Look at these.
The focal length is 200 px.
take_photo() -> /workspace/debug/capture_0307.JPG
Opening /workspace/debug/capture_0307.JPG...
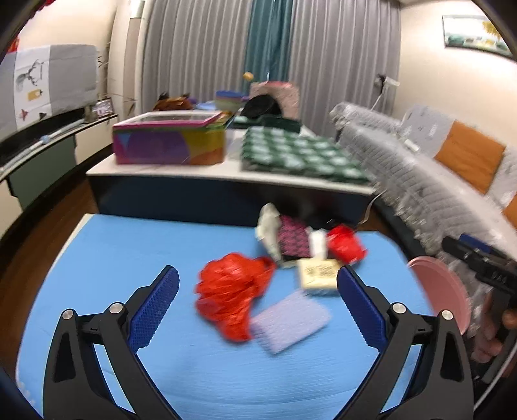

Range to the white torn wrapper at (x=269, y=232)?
30.3cm.
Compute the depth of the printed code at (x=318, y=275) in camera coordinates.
26.0cm.
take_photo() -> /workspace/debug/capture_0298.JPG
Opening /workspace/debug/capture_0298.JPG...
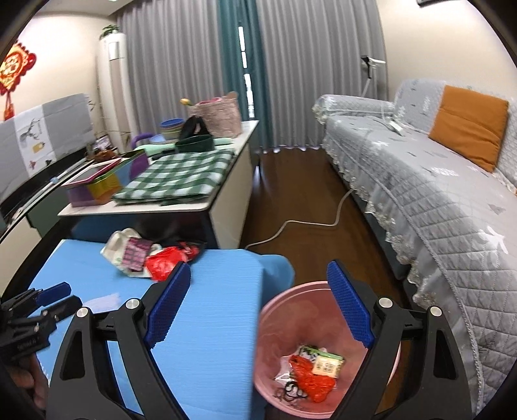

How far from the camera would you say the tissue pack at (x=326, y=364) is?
35.8cm.
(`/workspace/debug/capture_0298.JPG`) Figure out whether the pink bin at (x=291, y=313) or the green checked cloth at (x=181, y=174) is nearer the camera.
The pink bin.
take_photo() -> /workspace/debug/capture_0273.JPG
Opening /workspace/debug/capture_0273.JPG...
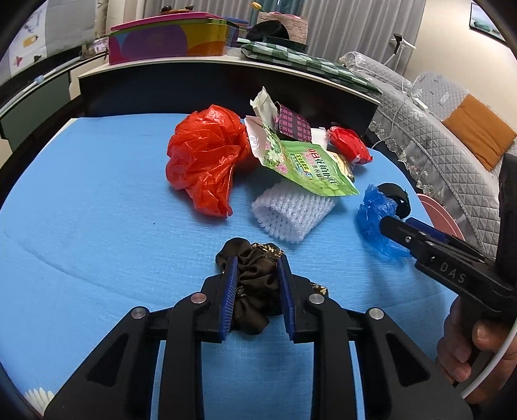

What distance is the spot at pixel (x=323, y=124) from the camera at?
31.7cm.
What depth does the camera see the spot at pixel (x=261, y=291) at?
10.8cm.
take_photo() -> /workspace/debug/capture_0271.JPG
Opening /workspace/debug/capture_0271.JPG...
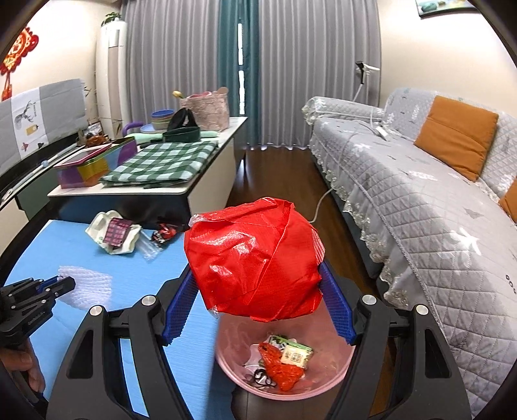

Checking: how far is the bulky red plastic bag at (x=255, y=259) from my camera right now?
9.6cm.
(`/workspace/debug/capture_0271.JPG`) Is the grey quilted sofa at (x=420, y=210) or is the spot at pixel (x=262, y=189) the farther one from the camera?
The spot at pixel (x=262, y=189).
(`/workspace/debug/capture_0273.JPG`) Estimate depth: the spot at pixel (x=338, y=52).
145.3cm.
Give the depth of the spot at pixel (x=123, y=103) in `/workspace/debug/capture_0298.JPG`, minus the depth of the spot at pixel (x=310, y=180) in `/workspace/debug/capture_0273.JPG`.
128.5cm.
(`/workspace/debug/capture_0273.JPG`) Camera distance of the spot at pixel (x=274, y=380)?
9.9cm.
